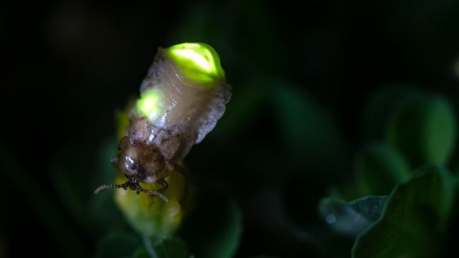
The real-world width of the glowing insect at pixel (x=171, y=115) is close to 6 millimeters.
